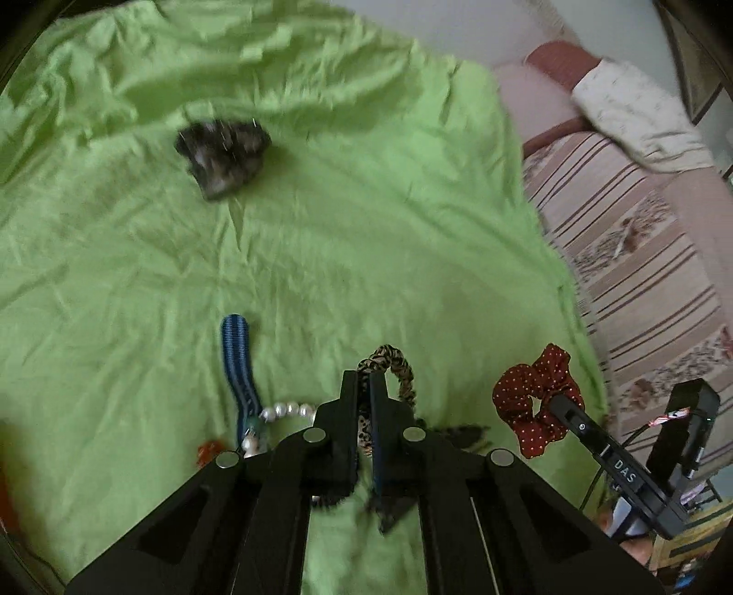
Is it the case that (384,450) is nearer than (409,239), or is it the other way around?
(384,450)

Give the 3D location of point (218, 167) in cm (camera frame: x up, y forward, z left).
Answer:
(12.3, 20.6, 13.1)

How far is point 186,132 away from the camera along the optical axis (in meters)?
0.181

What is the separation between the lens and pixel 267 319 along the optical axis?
200 mm

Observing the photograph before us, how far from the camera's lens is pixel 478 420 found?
23.6 cm

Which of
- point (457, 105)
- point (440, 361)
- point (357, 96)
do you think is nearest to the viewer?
point (440, 361)

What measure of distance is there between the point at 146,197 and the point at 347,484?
0.279 m

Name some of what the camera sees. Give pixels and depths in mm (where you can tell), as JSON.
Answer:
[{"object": "pearl bracelet", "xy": [287, 409]}, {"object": "leopard-print scrunchie", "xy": [390, 361], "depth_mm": 131}, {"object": "striped floral couch", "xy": [642, 256]}, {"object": "green sheet", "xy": [366, 228], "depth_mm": 291}, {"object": "blue striped band", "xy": [238, 361]}]

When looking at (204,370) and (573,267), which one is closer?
(204,370)

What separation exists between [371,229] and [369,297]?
0.086 metres

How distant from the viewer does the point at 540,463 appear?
9.52 inches

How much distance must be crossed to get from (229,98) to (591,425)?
1.591ft

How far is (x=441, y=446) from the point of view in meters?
0.068

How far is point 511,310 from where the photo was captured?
332 mm

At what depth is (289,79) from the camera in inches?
10.04

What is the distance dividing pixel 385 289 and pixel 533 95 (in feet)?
2.095

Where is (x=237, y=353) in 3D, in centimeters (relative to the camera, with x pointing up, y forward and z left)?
(-3.3, 17.5, 8.5)

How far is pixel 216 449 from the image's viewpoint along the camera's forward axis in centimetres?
13.9
